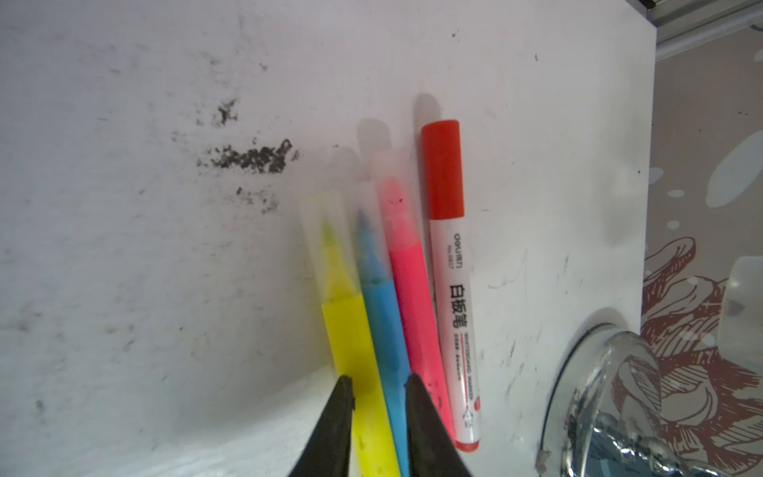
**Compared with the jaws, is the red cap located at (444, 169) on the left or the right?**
Right, judging by the image.

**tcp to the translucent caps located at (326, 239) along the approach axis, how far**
27 mm along the approach axis.

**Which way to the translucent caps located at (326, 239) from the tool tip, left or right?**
Looks like left.

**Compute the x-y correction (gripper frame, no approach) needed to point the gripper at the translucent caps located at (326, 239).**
Move 19 mm to the left and 41 mm up.

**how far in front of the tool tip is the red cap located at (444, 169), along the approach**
Looks like 50 mm.

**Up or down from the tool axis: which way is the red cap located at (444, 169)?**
For pointing at the red cap located at (444, 169), the required vertical shift in the gripper's own frame is up.

